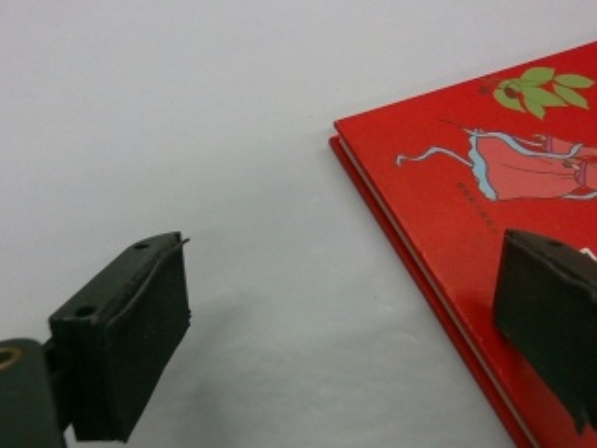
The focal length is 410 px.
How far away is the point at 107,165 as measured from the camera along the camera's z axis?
14.3 cm

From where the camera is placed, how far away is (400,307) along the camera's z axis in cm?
11.5

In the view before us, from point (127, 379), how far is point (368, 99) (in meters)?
0.131

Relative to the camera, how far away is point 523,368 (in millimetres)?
95

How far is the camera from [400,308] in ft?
0.375

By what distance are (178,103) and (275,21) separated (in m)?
0.064

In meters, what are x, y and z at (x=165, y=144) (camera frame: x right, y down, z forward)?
(-0.048, -0.029, 0.148)

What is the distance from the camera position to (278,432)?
99mm

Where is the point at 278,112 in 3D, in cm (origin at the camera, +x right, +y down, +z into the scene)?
(-0.7, -4.2, 15.5)

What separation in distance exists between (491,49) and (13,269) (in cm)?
19.9

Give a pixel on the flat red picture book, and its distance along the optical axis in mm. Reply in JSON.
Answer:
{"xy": [558, 176], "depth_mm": 124}

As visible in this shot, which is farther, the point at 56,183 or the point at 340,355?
the point at 56,183

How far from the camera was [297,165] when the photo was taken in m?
0.142

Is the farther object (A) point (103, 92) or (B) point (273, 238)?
(A) point (103, 92)

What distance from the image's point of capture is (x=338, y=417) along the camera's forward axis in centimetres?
10.0

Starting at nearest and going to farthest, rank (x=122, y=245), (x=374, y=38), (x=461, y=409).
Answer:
(x=461, y=409), (x=122, y=245), (x=374, y=38)

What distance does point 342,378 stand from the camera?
10.5 centimetres

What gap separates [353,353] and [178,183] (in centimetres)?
8.0
